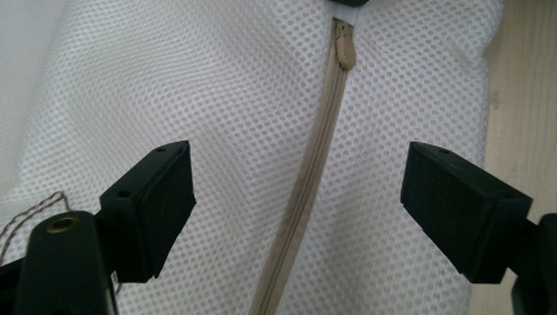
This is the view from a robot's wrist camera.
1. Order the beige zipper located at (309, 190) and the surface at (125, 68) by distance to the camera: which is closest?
Closer: the beige zipper located at (309, 190)
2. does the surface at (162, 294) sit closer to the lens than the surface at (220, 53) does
Yes.
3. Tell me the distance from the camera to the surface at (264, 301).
The depth is 14.4 cm.
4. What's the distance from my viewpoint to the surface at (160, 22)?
20.2 cm or so.
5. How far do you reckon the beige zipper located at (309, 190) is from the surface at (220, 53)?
10.8 cm or so.
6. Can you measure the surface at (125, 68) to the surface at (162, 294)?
Around 15.1 cm.
